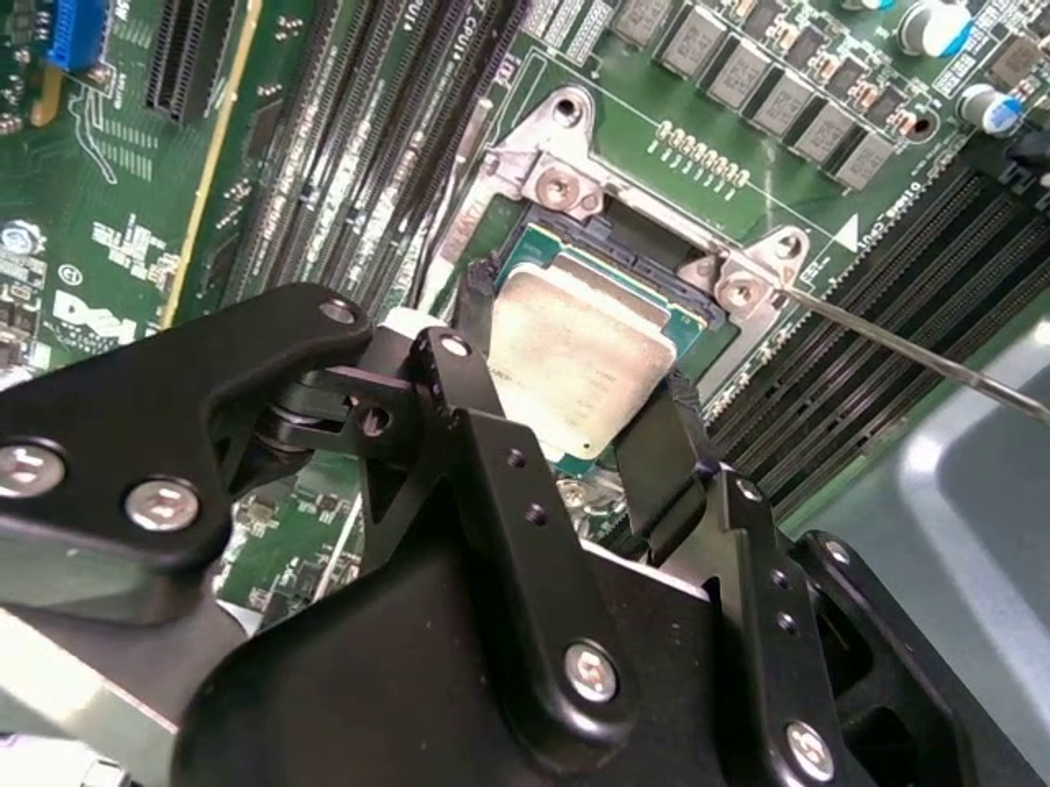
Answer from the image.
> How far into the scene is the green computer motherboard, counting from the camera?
0.135 m
